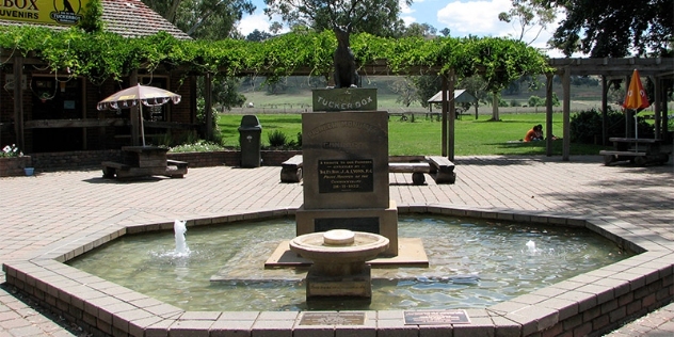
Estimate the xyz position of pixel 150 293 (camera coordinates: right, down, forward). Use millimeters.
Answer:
(-1524, 1026, 5746)

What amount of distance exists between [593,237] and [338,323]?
4403 mm

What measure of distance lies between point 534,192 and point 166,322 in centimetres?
854

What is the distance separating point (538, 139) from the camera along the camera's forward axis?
2625cm

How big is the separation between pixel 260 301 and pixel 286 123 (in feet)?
132

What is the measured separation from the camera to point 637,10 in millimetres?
24109

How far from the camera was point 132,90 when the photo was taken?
1477 centimetres

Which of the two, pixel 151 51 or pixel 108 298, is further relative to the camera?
pixel 151 51

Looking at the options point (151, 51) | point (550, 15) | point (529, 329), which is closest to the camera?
point (529, 329)

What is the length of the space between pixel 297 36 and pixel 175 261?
465 inches

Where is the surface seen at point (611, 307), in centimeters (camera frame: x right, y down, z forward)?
(191, 97, 487)

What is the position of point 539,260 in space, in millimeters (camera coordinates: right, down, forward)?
(1923, 878, 6676)

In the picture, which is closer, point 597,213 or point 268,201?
point 597,213

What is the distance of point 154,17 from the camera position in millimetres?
22516

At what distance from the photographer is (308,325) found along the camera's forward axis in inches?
164

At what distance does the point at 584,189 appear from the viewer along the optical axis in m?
12.1

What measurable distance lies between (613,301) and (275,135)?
15.0 m

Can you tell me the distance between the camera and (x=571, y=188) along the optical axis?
1222cm

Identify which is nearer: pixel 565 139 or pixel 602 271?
pixel 602 271

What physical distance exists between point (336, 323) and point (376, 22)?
157 feet

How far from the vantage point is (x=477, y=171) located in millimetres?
15953

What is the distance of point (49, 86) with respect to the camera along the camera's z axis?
63.4 ft

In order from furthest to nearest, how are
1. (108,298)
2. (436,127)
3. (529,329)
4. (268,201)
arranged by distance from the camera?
1. (436,127)
2. (268,201)
3. (108,298)
4. (529,329)
